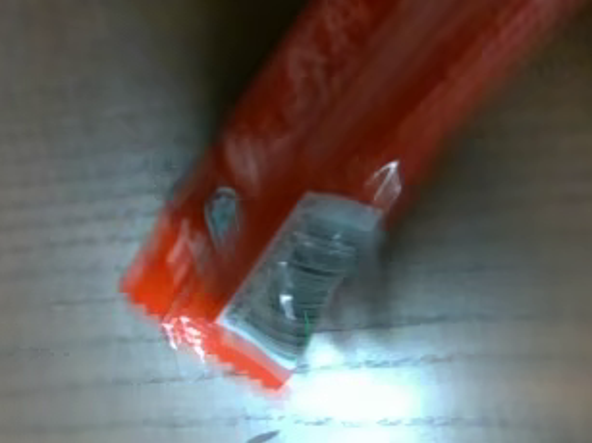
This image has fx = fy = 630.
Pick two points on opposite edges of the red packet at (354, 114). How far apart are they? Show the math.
True size: about 2.8 cm
Edges: (276, 52), (424, 170)
Apparent size = sqrt((424 - 276)^2 + (170 - 52)^2) = 189 px
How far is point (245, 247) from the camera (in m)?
0.096
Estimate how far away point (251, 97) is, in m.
0.093
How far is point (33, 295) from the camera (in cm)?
10.9
